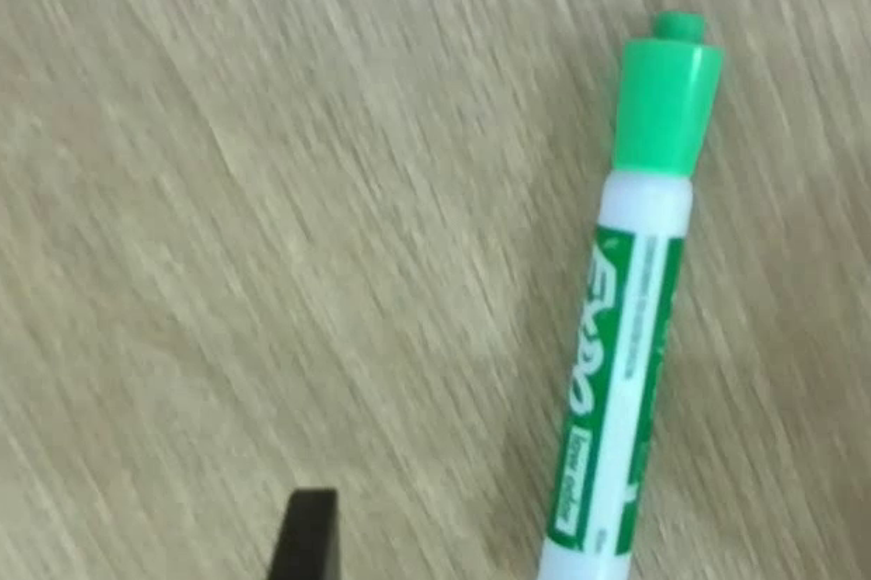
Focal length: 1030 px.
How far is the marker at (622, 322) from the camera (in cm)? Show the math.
True size ≈ 1.6 cm
Endpoints: (580, 315), (666, 330)
Apparent size = sqrt((666 - 580)^2 + (330 - 315)^2) = 87 px
Depth = focal length * true size / apparent size = 1030 * 1.6 / 87 = 18.9 cm
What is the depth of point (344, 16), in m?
0.191
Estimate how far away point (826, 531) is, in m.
0.224
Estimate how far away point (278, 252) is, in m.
0.203
